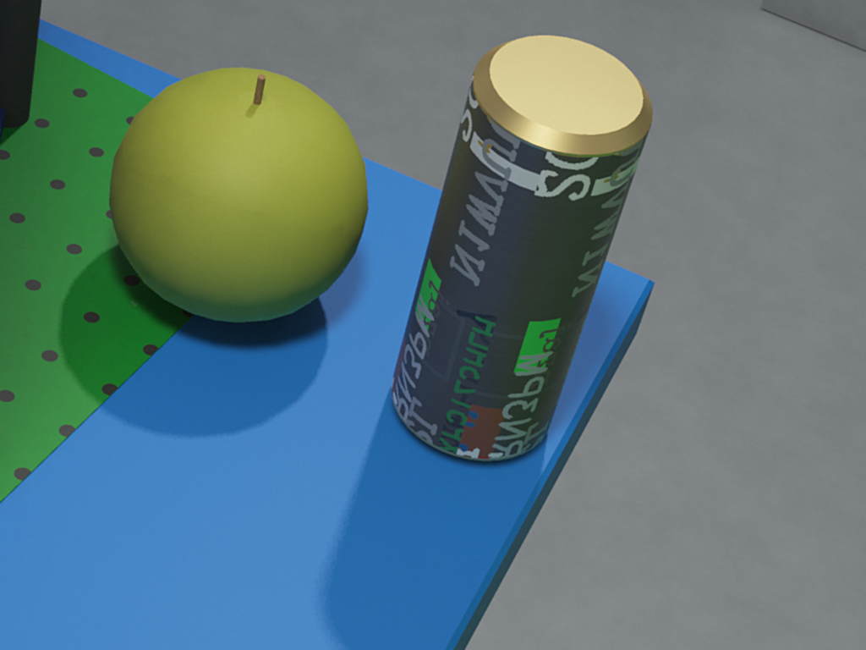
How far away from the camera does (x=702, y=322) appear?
7.199 ft

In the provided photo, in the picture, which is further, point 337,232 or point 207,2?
point 207,2

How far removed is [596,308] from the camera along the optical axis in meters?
0.814

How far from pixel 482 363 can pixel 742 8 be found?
6.346 feet

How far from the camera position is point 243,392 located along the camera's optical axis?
2.461ft

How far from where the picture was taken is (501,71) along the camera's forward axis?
674mm

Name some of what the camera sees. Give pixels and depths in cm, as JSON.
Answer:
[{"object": "can", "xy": [518, 244], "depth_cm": 68.2}]

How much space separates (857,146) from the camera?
244.5cm

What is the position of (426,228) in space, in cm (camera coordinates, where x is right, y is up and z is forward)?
(-0.2, 3.4, 82.6)

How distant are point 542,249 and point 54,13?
1.727 m

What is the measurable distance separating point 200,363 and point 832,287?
158.3 centimetres

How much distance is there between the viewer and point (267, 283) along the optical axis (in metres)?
0.732

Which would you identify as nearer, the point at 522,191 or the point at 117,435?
the point at 522,191

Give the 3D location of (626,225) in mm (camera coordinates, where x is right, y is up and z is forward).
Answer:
(186, 96, 2276)

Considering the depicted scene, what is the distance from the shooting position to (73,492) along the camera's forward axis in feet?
2.316

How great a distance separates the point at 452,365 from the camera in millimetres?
720

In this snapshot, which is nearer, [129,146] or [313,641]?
[313,641]

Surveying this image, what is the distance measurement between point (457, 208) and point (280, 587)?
0.123 meters
